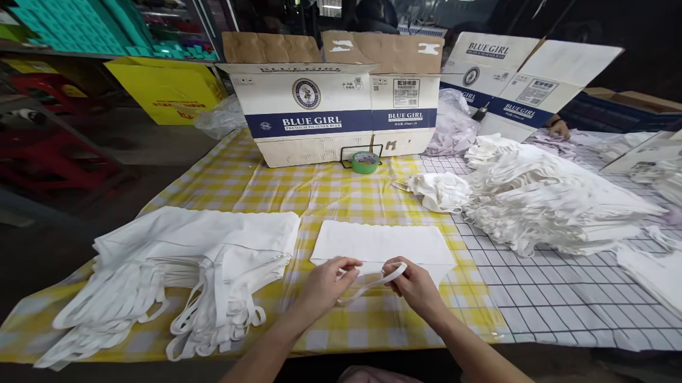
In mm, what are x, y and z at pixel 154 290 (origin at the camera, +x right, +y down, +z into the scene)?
(-316, 227, 360)

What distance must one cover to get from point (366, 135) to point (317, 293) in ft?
1.907

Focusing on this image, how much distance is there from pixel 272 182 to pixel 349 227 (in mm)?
314

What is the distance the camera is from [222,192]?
1.932 ft

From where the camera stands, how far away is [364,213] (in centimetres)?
52.7

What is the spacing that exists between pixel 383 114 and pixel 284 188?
444 mm

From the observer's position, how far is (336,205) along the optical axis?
1.785ft

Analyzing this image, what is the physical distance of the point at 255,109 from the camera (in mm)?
537

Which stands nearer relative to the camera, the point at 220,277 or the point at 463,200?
the point at 220,277

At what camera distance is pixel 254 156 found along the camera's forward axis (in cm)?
74.3

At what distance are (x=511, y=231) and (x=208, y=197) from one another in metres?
0.790

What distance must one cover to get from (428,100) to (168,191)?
85.9 cm

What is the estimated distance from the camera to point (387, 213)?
527 mm

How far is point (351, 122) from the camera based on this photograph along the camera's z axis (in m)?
0.598

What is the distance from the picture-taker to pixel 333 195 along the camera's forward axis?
58.2cm

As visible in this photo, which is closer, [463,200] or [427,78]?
[463,200]

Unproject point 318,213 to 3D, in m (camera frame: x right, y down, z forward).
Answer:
(-0.058, 0.078, 0.520)

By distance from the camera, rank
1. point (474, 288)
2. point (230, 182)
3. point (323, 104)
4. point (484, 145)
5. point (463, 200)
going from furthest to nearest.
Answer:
1. point (484, 145)
2. point (230, 182)
3. point (323, 104)
4. point (463, 200)
5. point (474, 288)

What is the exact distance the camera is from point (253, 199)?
565 millimetres

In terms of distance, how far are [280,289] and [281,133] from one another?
528 mm

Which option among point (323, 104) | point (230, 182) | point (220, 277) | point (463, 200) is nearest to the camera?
point (220, 277)

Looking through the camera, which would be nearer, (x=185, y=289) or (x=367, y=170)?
(x=185, y=289)

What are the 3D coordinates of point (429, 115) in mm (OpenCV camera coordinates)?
(306, -350, 631)
